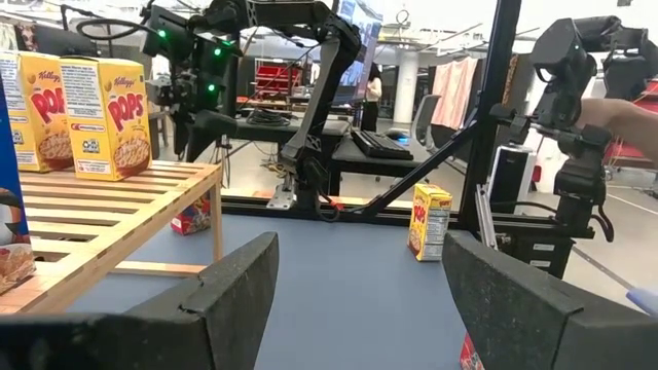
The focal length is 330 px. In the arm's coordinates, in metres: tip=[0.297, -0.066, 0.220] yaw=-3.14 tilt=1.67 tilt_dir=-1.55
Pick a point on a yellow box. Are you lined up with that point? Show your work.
Yellow box: pixel (104, 81)
Going straight down, the gripper lands: below the image
Offset right in the image ≈ -0.239 m
Offset up in the image ≈ 0.233 m
Image right, in the arm's axes = (cos(yaw), sin(yaw)) = (cos(-3.14), sin(-3.14)) = (-1.000, -0.002)
Image up, in the arm's axes = (-sin(yaw), cos(yaw)) = (0.002, -1.000)
Move = offset right × image right + offset up × image up = -0.239 × (-1.000, -0.002) + 0.233 × (0.002, -1.000) = (0.239, -0.233) m
New position = tip + move = (0.297, -0.066) + (0.239, -0.233) = (0.536, -0.299) m
Length of the move = √(0.239² + (-0.233)²) = 0.334 m
Lined up (within 0.02 m)? 0.334 ≥ 0.02, so no
